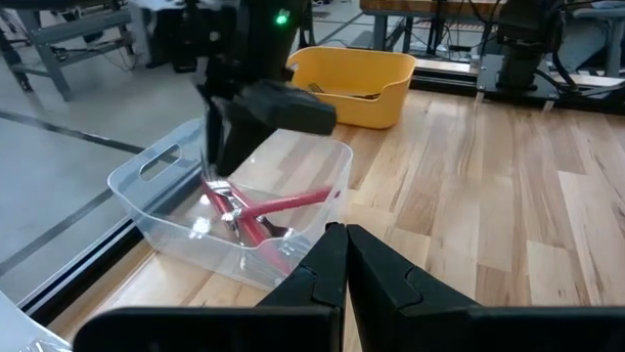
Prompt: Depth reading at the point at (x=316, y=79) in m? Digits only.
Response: 0.62

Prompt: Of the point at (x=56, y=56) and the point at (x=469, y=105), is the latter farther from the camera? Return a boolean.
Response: false

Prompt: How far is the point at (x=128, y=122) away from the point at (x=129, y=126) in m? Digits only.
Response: 0.07

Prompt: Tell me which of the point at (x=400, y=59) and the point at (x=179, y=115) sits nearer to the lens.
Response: point at (x=400, y=59)

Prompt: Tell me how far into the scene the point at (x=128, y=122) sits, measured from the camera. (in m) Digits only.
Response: 2.47

